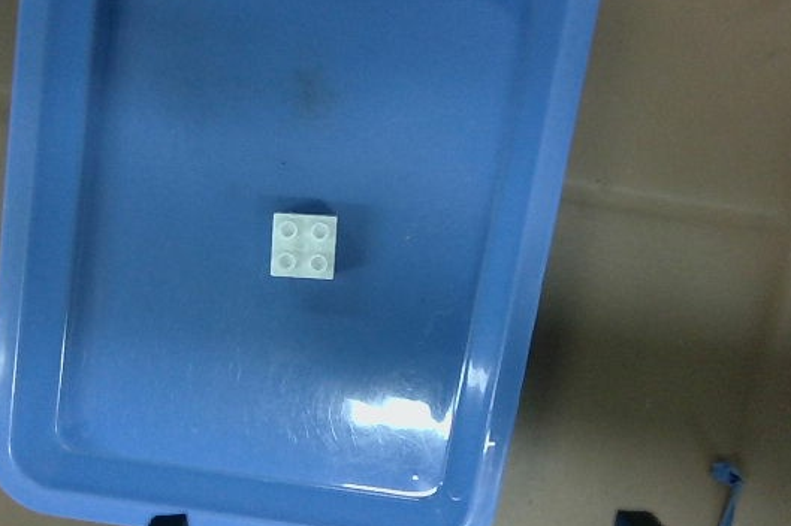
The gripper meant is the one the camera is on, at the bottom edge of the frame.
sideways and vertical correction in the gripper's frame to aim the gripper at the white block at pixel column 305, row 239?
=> left by 36 mm; up by 53 mm
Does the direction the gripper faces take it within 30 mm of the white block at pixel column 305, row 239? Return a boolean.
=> false
